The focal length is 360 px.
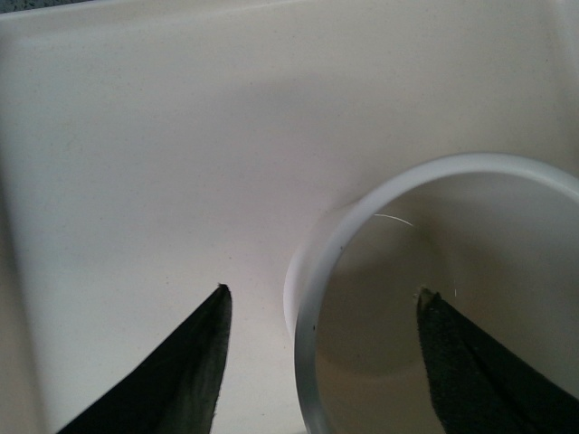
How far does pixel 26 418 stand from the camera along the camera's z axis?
0.150 meters

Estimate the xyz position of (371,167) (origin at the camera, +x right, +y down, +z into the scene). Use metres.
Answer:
(0.038, -0.025, 0.167)

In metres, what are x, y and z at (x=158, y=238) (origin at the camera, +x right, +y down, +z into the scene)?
(-0.058, 0.007, 0.160)

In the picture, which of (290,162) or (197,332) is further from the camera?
(290,162)

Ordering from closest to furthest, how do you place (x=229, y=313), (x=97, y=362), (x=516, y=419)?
(x=516, y=419) < (x=229, y=313) < (x=97, y=362)

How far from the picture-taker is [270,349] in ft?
0.520

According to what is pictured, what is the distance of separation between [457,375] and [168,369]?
2.44 inches

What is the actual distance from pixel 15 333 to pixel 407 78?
21.0 cm

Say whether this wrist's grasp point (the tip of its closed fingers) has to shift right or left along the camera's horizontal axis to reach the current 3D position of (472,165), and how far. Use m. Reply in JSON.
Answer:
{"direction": "right", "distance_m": 0.034}

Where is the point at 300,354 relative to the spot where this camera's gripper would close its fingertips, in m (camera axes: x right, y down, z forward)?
(-0.006, 0.008, -0.023)

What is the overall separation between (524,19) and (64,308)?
255 millimetres

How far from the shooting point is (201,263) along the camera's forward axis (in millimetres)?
160

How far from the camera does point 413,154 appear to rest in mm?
168

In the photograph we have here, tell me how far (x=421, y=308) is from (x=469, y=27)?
150 millimetres

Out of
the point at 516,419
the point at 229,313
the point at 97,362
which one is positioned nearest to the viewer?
the point at 516,419

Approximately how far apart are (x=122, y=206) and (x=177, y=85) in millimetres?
61

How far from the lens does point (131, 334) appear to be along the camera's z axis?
156 millimetres

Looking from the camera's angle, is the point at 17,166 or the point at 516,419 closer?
the point at 516,419

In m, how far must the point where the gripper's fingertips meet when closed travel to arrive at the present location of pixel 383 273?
0.069

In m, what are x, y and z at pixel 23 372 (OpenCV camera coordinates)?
(-0.112, 0.063, 0.152)

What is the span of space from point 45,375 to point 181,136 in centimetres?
11.9

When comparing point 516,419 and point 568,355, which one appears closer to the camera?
point 516,419

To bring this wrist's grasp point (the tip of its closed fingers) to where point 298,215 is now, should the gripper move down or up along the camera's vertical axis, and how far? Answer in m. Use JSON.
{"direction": "up", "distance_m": 0.025}

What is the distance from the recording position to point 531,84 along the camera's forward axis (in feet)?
0.572

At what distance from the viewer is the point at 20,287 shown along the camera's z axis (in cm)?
15.5

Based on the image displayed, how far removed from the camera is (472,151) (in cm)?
16.9

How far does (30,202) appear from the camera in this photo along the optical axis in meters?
0.158
